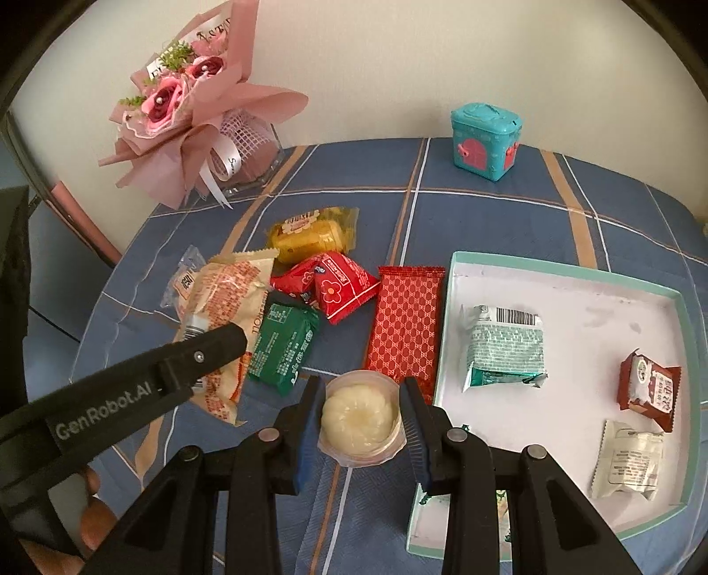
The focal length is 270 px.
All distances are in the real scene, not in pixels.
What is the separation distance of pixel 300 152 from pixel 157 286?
34.4 cm

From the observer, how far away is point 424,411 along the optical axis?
0.299ft

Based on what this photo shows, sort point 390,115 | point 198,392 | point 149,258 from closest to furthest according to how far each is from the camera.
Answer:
1. point 198,392
2. point 390,115
3. point 149,258

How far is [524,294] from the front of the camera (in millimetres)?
212

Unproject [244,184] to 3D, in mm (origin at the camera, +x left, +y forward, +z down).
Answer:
(197, 405, -217)

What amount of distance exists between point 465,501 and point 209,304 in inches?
5.24

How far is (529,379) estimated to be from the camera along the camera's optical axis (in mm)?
165

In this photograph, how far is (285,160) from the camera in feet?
1.423

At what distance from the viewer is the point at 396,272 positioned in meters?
0.244

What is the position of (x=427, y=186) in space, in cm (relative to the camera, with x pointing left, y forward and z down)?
(-8.6, 30.5, -15.3)

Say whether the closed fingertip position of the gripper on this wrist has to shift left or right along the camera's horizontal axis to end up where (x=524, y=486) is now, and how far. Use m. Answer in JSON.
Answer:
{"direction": "right", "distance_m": 0.046}

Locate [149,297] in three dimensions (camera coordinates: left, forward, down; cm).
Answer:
(33.1, 33.8, -2.1)

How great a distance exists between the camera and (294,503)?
17.1cm

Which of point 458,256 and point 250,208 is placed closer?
point 458,256

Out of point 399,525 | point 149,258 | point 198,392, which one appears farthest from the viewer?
point 149,258

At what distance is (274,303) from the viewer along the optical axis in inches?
9.64

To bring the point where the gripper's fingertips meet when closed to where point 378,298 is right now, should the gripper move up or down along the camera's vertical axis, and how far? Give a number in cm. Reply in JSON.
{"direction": "up", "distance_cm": 4.7}

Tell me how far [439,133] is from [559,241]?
0.890 feet

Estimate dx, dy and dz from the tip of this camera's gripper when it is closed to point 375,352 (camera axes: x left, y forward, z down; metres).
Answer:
(-0.013, 0.085, -0.003)

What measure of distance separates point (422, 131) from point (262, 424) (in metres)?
0.468

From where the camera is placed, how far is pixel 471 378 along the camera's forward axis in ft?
0.581

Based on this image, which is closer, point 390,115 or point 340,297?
point 340,297

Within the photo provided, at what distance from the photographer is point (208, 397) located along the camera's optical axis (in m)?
0.115

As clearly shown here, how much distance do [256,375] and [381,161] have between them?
0.331 metres

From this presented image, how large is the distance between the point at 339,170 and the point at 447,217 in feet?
0.623

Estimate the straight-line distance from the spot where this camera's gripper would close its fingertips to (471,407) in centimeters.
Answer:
10.3

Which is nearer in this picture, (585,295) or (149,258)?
(585,295)
